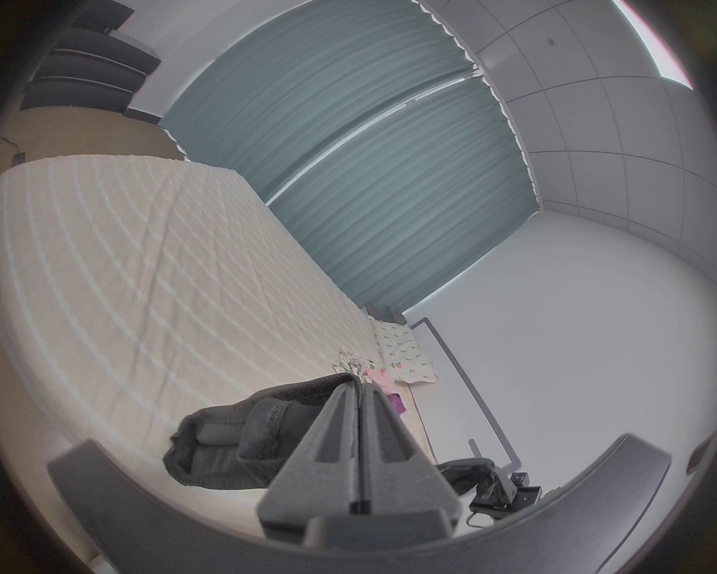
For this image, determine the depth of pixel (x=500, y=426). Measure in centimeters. 80.3 cm
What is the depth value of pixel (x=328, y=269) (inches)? 74.2 in
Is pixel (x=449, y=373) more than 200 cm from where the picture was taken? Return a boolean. False
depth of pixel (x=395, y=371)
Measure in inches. 49.5 in
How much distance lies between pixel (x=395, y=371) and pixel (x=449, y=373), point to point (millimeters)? 431 mm
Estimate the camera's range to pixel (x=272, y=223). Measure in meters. 1.156 m
